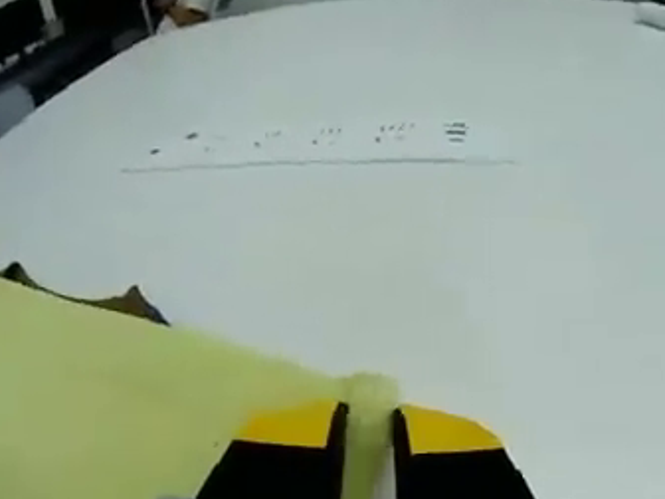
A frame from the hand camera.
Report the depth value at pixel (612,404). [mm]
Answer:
The camera is separated from pixel (612,404) by 110 mm.
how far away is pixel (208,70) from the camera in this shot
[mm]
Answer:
Pixel (208,70) lies at roughly 476 mm from the camera.
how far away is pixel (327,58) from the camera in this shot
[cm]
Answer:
The estimated depth of pixel (327,58) from the camera is 41.7 cm.
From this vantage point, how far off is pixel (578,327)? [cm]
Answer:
The depth of pixel (578,327) is 13.6 cm.
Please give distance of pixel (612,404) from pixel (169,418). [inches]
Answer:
Between pixel (612,404) and pixel (169,418), the distance is 6.0 in.
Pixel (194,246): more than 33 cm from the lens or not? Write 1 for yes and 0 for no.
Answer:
0
